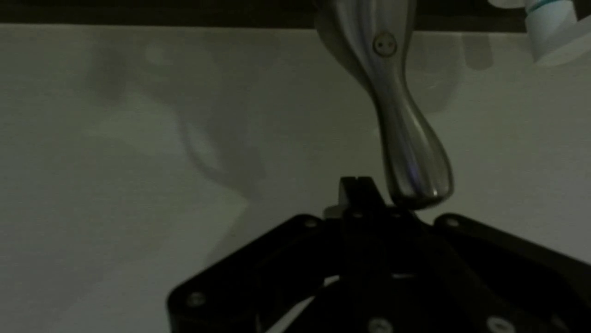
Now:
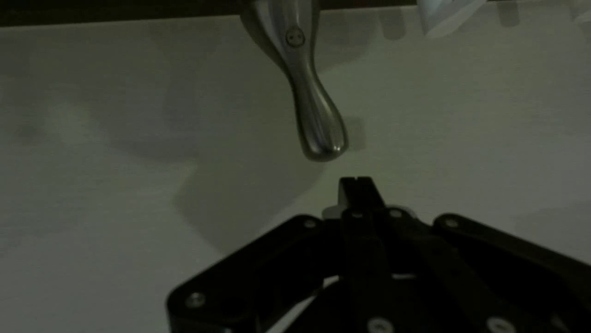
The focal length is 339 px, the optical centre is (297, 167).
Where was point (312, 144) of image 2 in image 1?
[402, 183]
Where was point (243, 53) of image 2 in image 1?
[304, 71]
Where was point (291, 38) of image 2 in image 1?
[379, 45]
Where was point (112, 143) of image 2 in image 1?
[148, 157]
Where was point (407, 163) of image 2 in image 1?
[487, 217]
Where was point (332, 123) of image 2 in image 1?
[430, 157]
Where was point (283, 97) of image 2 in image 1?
[344, 124]
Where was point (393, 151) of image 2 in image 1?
[470, 199]
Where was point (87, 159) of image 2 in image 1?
[119, 173]
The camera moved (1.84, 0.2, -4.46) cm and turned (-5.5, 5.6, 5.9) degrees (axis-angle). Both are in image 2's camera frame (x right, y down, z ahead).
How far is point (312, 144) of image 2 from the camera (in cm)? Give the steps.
Match in image 1: (402, 183)
Lens distortion: small
Without the rotation = (402, 183) rotated by (5.5, -5.6, -5.9) degrees = (366, 142)
Disparity in x = 366 - 312 = 54 px
Pixels from centre = 366 - 297 = 69 px
Depth = (focal length × move right - pixels from centre × move ahead) / disparity = (339 × 1.84 - 69 × (-4.46)) / 54 = (623.76 - (-307.74)) / 54 = 931.5 / 54 = 17.2 cm
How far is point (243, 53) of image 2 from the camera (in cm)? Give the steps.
Match in image 1: (304, 71)
Lens distortion: small
Without the rotation = (304, 71) rotated by (5.5, -5.6, -5.9) degrees = (259, 36)
Disparity in y = 36 - 53 = -17 px
Pixels from centre = 36 - 167 = -131 px
Depth = (focal length × move down - pixels from centre × move ahead) / disparity = (339 × 0.2 - (-131) × (-4.46)) / (-17) = (67.8 - 584.26) / (-17) = -516.46 / (-17) = 30.4 cm
